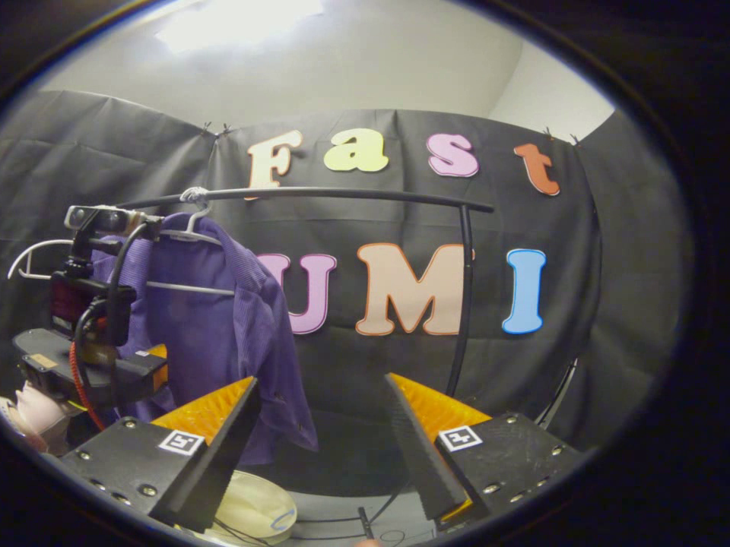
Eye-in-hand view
<question>Is the point at x=360, y=383 or is the point at x=449, y=201 the farther one from the camera? Return JSON.</question>
<answer>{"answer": "point at x=360, y=383"}</answer>
<question>Is the point at x=443, y=181 or is the point at x=268, y=278 the farther one from the camera? Return JSON.</question>
<answer>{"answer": "point at x=443, y=181"}</answer>
<question>Is the point at x=277, y=365 or is the point at x=205, y=129 the farther one from the camera? Return JSON.</question>
<answer>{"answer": "point at x=205, y=129"}</answer>
<question>I'd like the distance from the camera to the point at x=397, y=306. [mm] Return JSON.</question>
<answer>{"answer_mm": 716}</answer>
<question>Find the distance between the point at x=449, y=201 and the point at x=443, y=181. [mm] Return JSON.</question>
<answer>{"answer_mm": 465}</answer>
<question>What's the length of the vector from the point at x=205, y=129 to the point at x=268, y=278? [mm] Return JSON.</question>
<answer>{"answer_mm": 1310}</answer>
<question>how far is it the point at x=277, y=365 to the point at x=397, y=306
[mm] Return JSON.</question>
<answer>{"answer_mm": 427}</answer>
